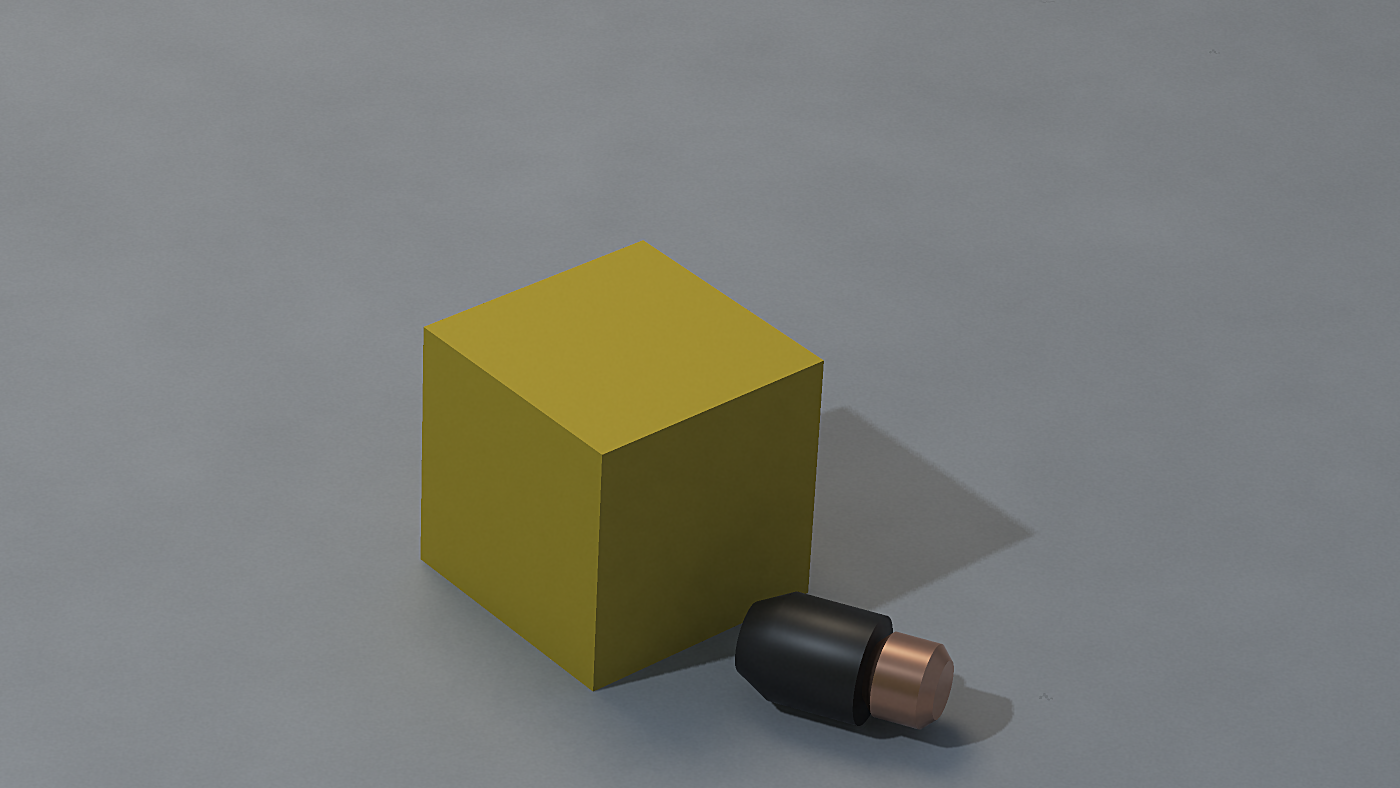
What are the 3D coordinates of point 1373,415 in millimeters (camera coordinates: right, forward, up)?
(140, 986, -4)

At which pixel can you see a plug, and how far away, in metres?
(841, 662), 0.876 metres

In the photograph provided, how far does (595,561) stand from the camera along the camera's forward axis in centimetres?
87.8

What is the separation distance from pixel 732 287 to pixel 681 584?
5.31 inches

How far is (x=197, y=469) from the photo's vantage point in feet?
3.119

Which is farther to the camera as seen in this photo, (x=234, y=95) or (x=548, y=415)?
(x=234, y=95)

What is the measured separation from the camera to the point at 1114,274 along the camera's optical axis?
3.375 ft

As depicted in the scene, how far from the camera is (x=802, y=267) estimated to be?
1.026m

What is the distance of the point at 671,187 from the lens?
1052 millimetres

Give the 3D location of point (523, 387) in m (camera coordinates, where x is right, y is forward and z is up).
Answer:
(-0.033, 0.882, 0.001)

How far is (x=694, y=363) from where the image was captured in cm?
89.2

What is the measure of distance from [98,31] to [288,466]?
0.611 feet

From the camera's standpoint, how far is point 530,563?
896 mm

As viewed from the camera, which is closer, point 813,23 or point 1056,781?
point 1056,781

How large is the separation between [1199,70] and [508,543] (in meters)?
0.278

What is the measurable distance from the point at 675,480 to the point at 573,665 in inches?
1.69

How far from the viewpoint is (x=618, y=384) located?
34.82 inches
